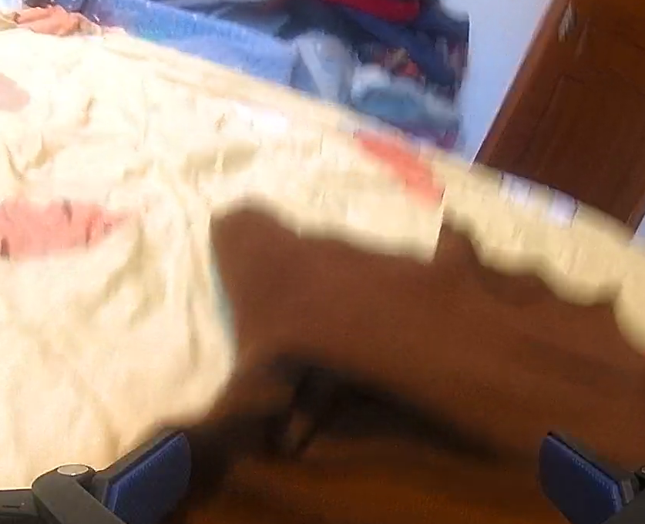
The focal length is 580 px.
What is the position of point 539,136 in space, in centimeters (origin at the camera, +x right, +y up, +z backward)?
(94.8, 56.7, -241.5)

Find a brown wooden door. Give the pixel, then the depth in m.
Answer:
(629, 38), 2.200 m

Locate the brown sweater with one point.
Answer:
(414, 339)

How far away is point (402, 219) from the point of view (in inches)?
16.13

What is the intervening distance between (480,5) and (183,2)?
1.229 m

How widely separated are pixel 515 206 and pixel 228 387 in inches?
16.95

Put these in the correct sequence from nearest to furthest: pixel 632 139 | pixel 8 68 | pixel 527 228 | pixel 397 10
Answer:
pixel 8 68 → pixel 527 228 → pixel 397 10 → pixel 632 139

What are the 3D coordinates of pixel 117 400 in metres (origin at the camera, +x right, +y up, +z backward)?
(-0.070, -0.045, -0.185)

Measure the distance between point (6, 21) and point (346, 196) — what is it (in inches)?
15.84

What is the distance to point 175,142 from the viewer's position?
381mm

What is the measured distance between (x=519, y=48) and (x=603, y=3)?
1.471ft

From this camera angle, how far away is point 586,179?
2.478 meters

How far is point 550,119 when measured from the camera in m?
2.384

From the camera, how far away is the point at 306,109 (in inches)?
22.89

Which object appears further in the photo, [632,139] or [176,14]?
[632,139]

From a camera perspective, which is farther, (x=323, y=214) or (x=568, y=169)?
(x=568, y=169)

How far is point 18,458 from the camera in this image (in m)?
0.150

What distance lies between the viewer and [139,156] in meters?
0.344

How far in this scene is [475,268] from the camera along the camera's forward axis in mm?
376
